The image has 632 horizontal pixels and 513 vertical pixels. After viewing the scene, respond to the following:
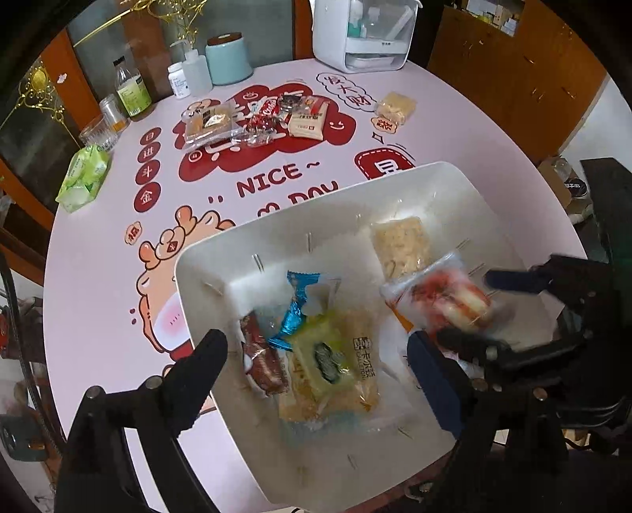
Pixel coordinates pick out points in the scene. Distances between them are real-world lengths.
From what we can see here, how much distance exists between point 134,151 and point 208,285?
403mm

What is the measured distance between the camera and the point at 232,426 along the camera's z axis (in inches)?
5.50

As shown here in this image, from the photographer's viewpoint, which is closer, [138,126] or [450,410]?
[450,410]

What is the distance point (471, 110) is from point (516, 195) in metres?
0.316

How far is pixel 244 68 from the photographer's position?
0.436 meters

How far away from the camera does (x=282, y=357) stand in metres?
0.210

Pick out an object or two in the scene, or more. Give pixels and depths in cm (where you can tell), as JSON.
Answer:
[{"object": "blue-ended packet", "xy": [294, 304], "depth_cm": 21.0}, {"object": "white bin", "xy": [395, 185], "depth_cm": 23.9}, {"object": "green snack packet", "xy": [322, 357], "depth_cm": 19.5}, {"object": "pink tablecloth", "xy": [98, 276]}, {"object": "brown bar", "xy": [262, 362], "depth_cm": 20.5}]

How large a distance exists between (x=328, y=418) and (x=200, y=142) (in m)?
0.425

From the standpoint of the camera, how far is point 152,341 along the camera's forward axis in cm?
23.6

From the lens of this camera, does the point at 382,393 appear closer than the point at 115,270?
Yes

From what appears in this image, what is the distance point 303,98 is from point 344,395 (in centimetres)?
47.6

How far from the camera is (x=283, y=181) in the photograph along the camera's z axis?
32.5cm

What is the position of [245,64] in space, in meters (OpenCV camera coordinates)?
(-0.172, -0.510, 0.432)

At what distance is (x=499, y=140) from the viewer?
420mm

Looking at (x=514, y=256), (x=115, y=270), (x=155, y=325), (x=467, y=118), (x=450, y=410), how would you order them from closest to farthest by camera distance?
1. (x=450, y=410)
2. (x=514, y=256)
3. (x=155, y=325)
4. (x=115, y=270)
5. (x=467, y=118)

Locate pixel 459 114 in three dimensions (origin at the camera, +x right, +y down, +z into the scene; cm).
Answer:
(36.9, -39.0, 44.4)

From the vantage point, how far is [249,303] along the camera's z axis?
0.845 feet

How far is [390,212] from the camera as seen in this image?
0.935 feet
